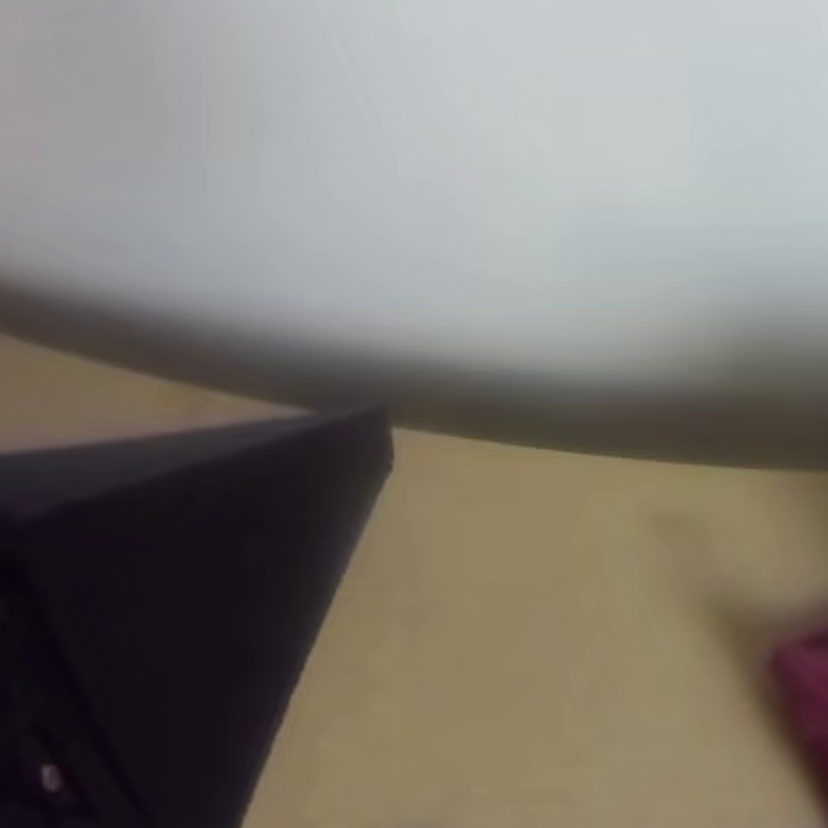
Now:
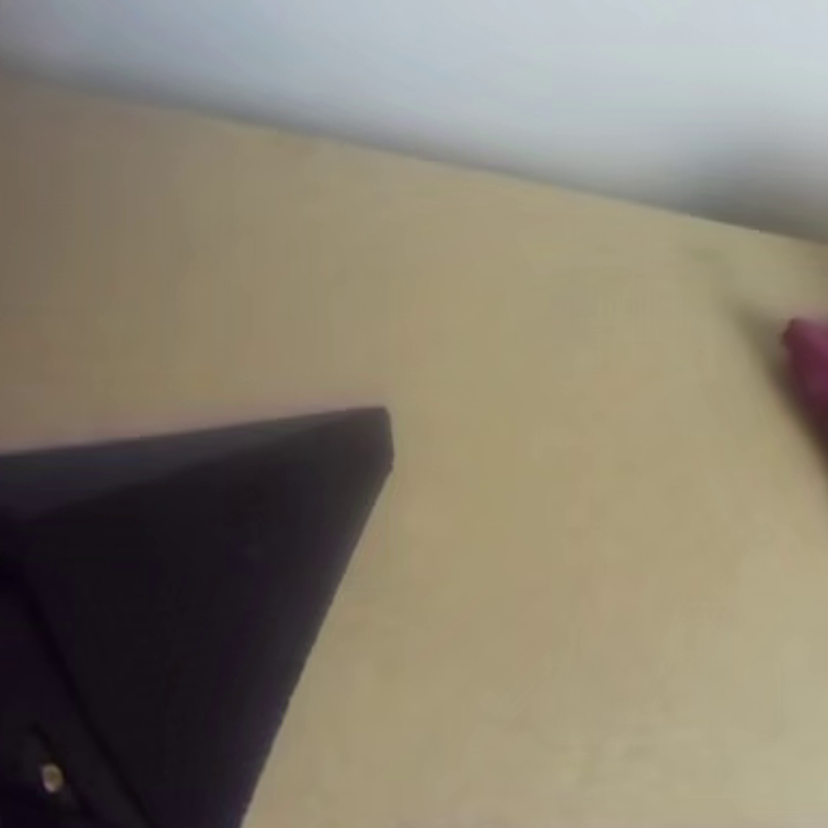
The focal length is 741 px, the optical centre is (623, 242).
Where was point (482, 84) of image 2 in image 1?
[400, 280]
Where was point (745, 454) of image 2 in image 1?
[724, 823]
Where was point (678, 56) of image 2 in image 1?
[626, 232]
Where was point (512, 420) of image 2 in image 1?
[445, 806]
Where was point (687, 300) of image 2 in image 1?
[652, 606]
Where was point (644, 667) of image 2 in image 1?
out of view
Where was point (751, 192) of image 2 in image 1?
[742, 368]
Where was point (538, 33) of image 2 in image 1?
[450, 220]
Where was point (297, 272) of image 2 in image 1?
hidden
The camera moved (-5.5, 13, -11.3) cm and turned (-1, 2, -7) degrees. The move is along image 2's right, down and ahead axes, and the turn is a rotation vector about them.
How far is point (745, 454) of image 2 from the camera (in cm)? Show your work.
Same point in image 1: (724, 823)
Lens distortion: too large to triangulate
Estimated depth ≈ 34.7 cm
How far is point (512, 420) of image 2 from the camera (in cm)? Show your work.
Same point in image 1: (445, 806)
Lens distortion: too large to triangulate
Estimated depth ≈ 34.4 cm
